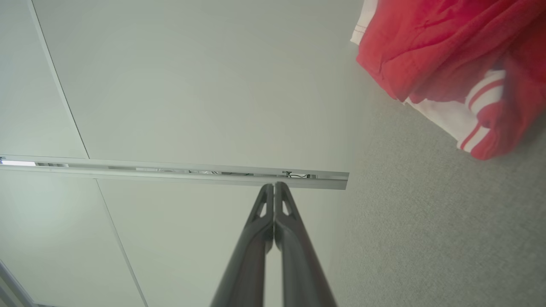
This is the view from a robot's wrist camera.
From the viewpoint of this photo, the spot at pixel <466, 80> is 12 centimeters away.
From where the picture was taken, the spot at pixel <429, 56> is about 12 centimeters away.
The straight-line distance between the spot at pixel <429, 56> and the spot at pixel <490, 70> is 4 centimeters.
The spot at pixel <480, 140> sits 13 centimeters from the camera.
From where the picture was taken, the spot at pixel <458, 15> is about 12 centimeters away.
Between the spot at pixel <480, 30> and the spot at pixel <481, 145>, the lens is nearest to the spot at pixel <480, 30>.
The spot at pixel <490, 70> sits 12 centimeters from the camera.
